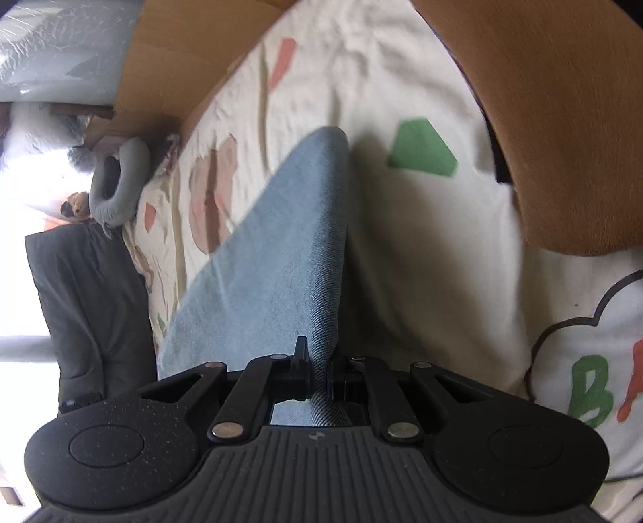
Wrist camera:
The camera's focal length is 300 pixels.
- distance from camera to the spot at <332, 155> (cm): 17.6
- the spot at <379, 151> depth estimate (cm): 21.0
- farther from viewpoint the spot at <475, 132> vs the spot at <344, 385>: spot at <475, 132>
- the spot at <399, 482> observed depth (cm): 4.4
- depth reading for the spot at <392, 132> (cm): 20.0
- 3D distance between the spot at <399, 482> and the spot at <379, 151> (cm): 21.3
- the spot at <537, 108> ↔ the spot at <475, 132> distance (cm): 7.5
